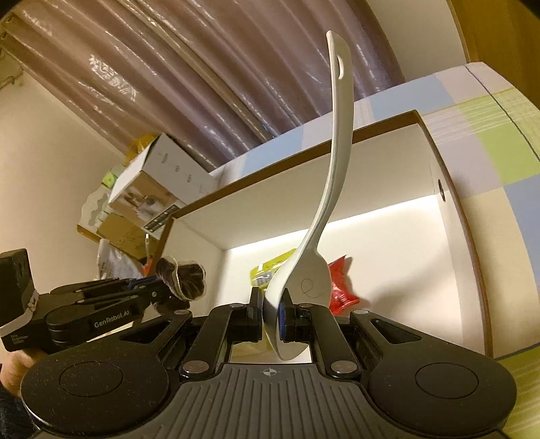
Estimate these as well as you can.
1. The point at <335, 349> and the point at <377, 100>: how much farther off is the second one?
299 millimeters
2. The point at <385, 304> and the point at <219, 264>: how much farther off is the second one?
174 millimeters
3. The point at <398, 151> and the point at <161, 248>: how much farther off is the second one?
132 millimeters
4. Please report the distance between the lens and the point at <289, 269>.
111 millimeters
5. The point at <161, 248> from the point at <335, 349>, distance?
309 millimeters
